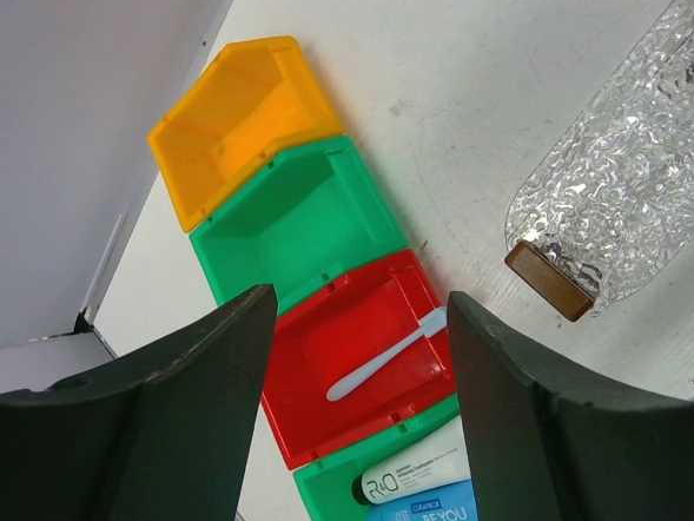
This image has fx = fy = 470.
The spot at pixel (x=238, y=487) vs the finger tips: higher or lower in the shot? lower
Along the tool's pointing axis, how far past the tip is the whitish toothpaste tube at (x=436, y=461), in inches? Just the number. 0.8
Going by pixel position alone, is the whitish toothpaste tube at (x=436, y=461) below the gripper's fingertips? yes
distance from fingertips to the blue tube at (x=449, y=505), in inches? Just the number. 11.7
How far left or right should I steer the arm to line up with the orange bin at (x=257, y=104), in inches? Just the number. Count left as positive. 5.0
